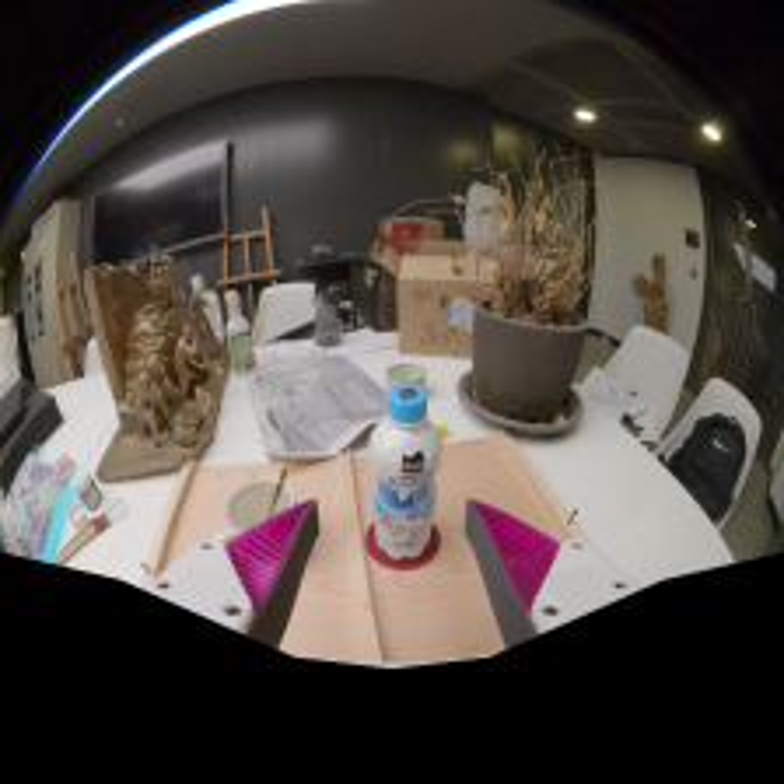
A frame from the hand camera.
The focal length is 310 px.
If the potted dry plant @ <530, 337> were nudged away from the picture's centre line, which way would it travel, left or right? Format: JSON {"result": "right"}
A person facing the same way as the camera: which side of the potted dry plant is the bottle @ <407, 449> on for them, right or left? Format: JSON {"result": "left"}
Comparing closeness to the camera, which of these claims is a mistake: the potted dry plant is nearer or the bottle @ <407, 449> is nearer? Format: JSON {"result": "the potted dry plant is nearer"}
